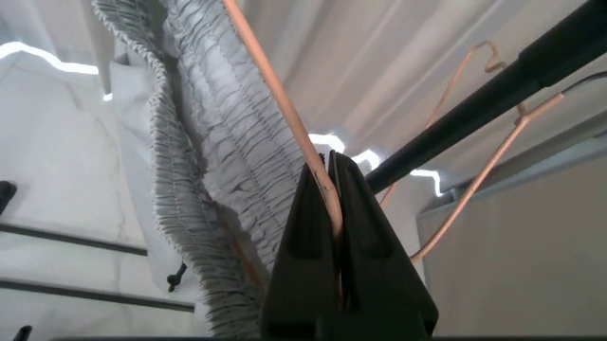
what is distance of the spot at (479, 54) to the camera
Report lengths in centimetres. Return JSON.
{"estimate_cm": 89.1}
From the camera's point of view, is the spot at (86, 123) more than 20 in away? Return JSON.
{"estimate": true}
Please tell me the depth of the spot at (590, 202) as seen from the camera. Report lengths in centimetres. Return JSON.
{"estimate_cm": 87.6}
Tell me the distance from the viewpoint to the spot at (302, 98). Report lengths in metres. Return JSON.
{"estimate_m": 1.159}
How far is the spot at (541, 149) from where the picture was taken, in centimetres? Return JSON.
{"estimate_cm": 114.1}
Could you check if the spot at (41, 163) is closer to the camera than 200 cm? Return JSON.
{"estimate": true}
